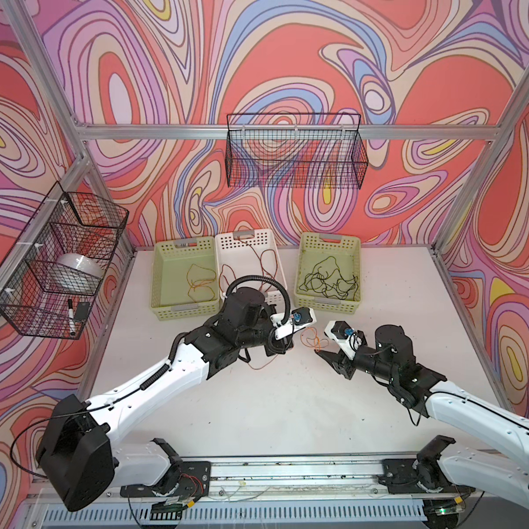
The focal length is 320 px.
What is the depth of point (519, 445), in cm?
45.4
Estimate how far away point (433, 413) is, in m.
0.583
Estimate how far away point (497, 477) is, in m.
0.524
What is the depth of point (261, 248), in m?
1.204
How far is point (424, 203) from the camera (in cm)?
116.1
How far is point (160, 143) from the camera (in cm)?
97.2
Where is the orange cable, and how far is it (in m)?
(202, 286), 1.097 m
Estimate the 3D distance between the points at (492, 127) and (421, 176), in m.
0.221
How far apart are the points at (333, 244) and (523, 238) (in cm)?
55.3
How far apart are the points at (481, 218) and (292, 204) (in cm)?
62.3
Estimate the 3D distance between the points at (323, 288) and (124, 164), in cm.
75.3
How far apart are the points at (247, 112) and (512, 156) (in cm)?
76.6
